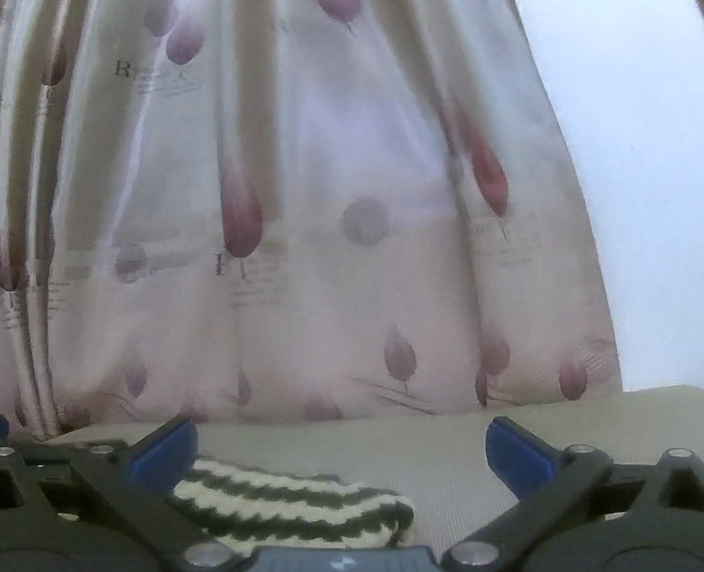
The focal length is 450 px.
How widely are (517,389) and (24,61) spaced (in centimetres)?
131.6

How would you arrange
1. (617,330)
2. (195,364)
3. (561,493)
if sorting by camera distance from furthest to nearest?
1. (195,364)
2. (617,330)
3. (561,493)

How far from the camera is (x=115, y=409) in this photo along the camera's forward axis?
83.5cm

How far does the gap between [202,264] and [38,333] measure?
0.40 meters

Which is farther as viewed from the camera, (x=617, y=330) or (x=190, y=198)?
(x=190, y=198)

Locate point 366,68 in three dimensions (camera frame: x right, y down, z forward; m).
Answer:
(0.026, -0.396, 0.759)

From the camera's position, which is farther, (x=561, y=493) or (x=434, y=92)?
(x=434, y=92)

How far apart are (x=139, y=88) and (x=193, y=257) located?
0.41 meters

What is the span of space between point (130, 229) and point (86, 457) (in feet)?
2.83

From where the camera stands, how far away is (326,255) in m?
0.77

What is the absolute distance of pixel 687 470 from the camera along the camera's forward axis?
6.8 centimetres

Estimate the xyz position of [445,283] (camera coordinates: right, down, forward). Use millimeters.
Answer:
(154, -5, 742)

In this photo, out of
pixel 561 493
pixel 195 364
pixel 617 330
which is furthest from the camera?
pixel 195 364

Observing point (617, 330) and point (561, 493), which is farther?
point (617, 330)

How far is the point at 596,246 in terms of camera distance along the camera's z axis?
68.8 centimetres

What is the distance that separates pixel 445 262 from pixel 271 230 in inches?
11.58

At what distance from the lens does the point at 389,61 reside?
0.75 meters

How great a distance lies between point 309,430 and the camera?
0.70 metres

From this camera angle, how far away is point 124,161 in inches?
32.70

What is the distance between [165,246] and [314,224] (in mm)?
303

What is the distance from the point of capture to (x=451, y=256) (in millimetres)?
739

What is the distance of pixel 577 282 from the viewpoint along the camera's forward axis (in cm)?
69.1

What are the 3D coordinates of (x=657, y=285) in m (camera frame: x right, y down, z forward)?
(0.539, -0.011, 0.672)
